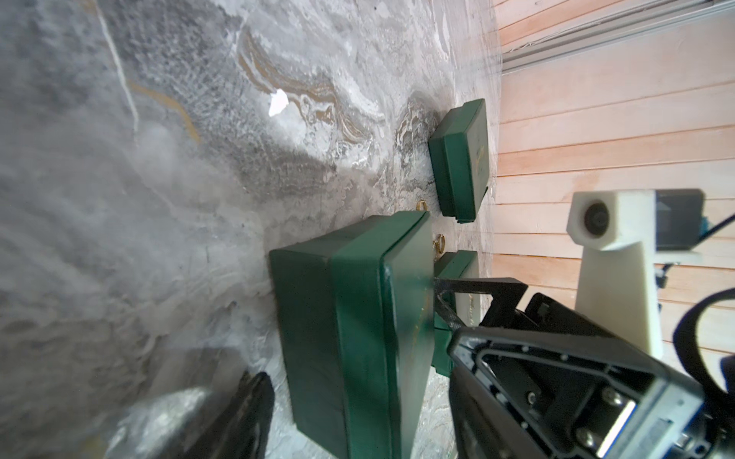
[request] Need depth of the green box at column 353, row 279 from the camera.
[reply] 7.9 cm
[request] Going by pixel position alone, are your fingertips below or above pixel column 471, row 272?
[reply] below
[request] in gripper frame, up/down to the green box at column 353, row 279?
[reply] up 4.1 cm
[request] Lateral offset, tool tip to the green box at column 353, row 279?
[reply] left 0.2 cm
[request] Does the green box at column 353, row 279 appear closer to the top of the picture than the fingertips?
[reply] yes
